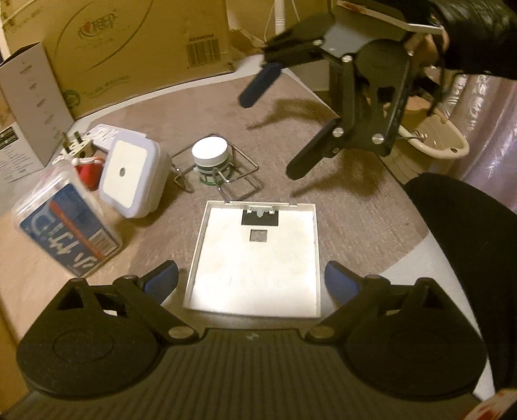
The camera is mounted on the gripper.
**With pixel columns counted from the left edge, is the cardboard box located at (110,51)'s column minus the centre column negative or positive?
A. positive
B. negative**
B

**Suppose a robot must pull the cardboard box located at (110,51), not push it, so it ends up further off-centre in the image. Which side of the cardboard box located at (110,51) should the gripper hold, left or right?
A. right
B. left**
B

